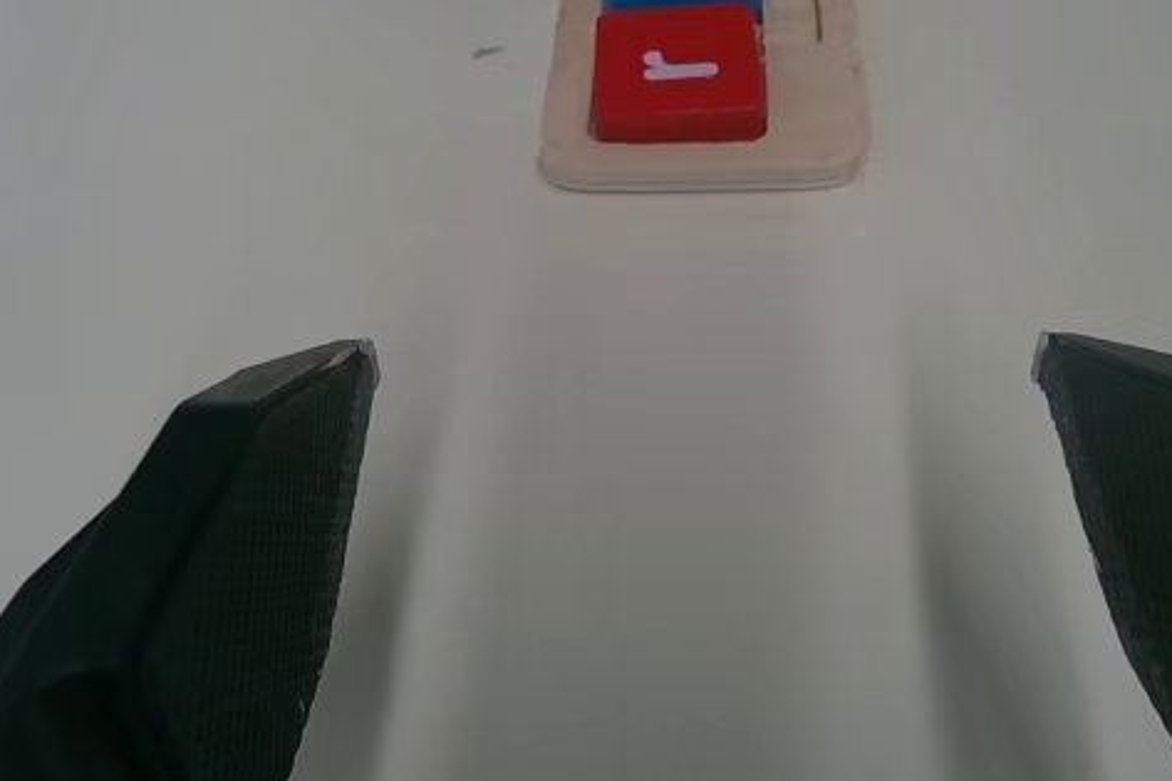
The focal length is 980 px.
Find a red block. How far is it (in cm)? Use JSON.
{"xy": [680, 70], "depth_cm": 17.3}
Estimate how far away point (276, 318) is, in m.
0.166
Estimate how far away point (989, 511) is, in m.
0.138
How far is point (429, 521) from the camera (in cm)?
14.4
